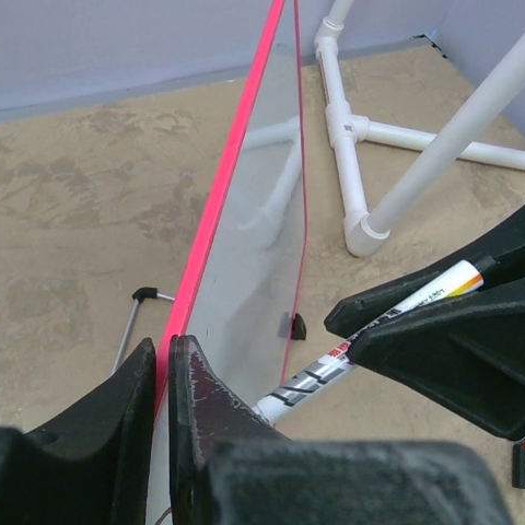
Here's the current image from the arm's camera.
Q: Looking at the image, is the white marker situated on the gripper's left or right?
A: Right.
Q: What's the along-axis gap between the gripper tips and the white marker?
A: ~2.5 centimeters.
